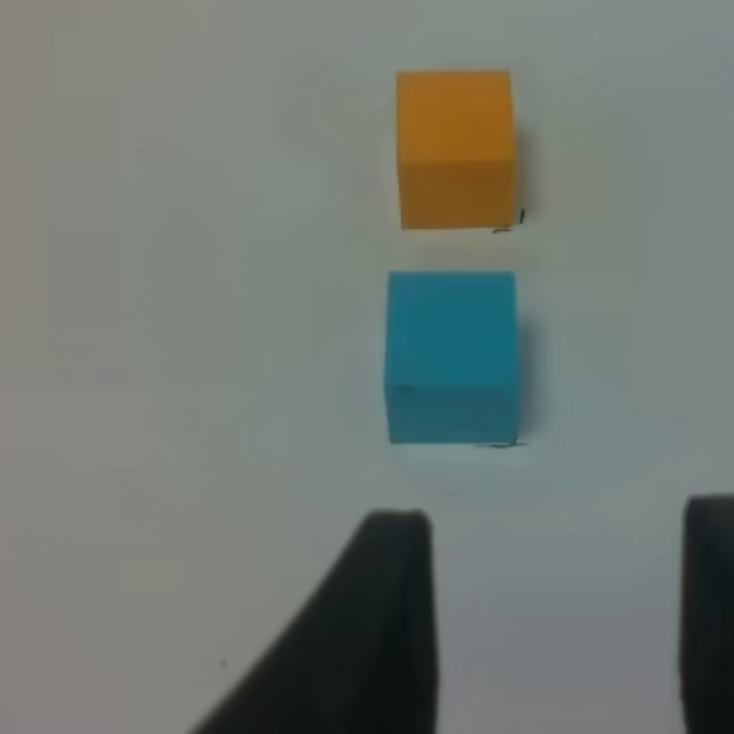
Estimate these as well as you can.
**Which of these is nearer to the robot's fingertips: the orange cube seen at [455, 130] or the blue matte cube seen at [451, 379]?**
the blue matte cube

